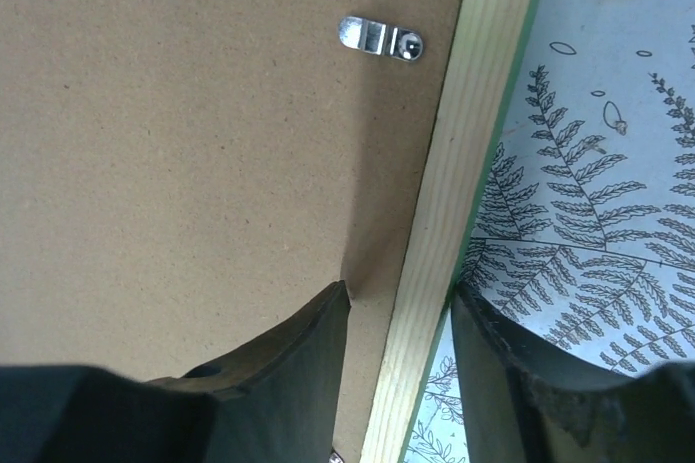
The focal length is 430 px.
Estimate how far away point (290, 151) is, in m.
0.147
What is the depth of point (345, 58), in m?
0.129
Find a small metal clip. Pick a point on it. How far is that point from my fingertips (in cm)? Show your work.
Where the fingertips would meet: pixel (397, 291), depth ≈ 14.9 cm
Small metal clip: pixel (370, 37), depth ≈ 12.2 cm
Ahead = object depth - fingertip depth = 12.2 - 14.9 = -2.7 cm
Right of the fingertips ≈ -0.8 cm
Down from the fingertips ≈ -7.5 cm
Distance = √(ahead² + right² + down²) = √((-2.7)² + (-0.8)² + (-7.5)²) = 8.0 cm
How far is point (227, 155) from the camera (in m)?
0.157
